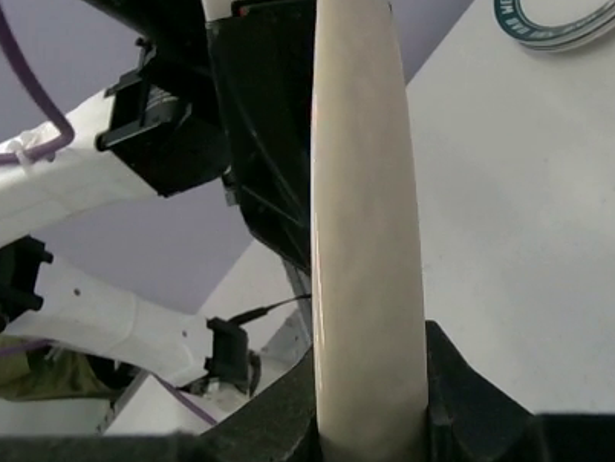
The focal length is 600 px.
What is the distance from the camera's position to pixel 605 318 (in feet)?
1.56

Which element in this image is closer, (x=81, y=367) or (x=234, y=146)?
(x=234, y=146)

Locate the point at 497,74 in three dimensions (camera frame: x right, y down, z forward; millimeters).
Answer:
(221, -182, 678)

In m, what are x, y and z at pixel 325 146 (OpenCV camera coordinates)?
(0.003, -0.012, 0.089)

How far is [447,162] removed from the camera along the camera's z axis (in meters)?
0.69

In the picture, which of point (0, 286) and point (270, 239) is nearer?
point (270, 239)

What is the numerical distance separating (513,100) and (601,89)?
108 mm

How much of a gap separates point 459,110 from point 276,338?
0.39 m

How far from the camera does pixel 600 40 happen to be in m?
0.58

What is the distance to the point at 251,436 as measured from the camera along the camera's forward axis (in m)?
0.08

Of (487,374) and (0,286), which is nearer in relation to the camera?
(0,286)

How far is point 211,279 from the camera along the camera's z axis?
1021 mm

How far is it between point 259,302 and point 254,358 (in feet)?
0.62

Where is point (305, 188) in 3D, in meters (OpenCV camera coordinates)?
(0.000, -0.017, 0.249)

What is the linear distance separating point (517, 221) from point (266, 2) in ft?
1.33

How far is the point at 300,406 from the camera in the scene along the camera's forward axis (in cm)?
9.0

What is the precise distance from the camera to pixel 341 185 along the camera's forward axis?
0.09 metres

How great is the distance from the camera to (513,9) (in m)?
0.65

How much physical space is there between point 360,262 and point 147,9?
26.1 centimetres

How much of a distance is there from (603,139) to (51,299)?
1.685ft

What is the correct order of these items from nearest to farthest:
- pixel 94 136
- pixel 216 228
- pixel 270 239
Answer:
pixel 270 239 < pixel 94 136 < pixel 216 228

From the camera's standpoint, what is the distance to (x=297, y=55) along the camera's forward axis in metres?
0.25

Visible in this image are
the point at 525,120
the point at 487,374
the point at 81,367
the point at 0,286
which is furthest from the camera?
the point at 81,367
